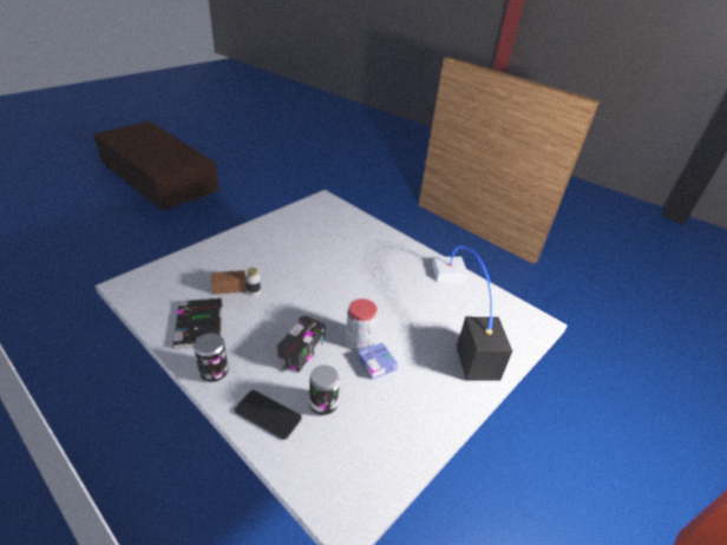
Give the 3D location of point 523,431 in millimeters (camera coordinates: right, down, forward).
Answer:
(637, 634, 1882)

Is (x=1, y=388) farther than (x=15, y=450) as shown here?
No

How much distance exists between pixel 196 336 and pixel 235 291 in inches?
8.39

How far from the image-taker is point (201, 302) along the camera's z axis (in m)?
1.399

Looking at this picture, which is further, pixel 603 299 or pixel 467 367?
pixel 603 299

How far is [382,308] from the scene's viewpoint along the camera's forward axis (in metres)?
1.459

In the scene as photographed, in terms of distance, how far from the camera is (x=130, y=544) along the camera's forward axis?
4.763 ft

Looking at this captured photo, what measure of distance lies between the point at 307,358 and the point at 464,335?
42.9 cm

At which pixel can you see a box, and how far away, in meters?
[301, 343], 1.226 meters

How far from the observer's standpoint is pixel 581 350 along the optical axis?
2.254m

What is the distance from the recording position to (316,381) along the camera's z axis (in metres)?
1.082

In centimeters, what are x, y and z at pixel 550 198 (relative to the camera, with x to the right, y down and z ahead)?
(100.4, -39.6, 253.2)

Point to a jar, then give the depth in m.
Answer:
(323, 389), 1.079 m

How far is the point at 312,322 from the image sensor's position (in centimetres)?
129.0

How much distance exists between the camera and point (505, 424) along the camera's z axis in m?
1.901

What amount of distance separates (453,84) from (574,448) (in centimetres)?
195.0

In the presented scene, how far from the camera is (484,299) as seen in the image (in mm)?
1532

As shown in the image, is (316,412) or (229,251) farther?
(229,251)

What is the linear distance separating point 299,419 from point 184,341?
0.403 m
